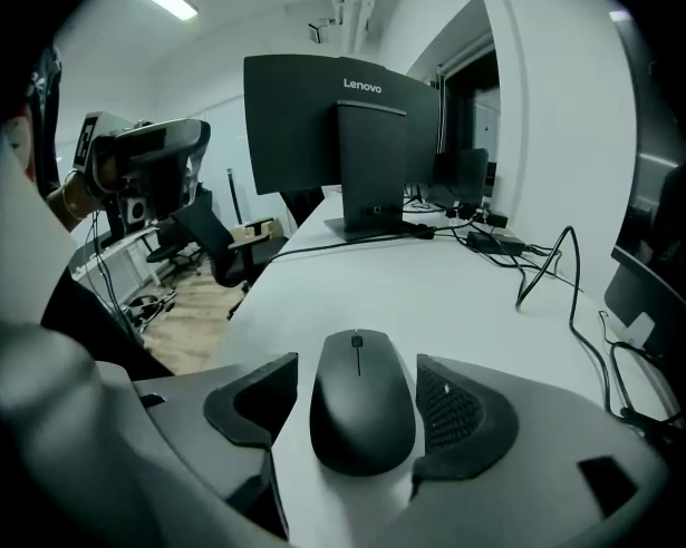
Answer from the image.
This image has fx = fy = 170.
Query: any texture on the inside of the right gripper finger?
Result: Yes, it has a dark textured pad with a fine grid of bumps or holes.
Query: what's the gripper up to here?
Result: Lining up to grasp a computer mouse
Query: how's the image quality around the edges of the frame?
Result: Fisheye distortion, dark corners, a bit blurry
Query: Which of the mouse seen at 364,412 and the surface at 357,211 is at the front, depth-wise?
Result: mouse seen at 364,412
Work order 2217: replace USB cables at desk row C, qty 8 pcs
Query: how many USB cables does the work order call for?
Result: The work order calls for 8 pcs.
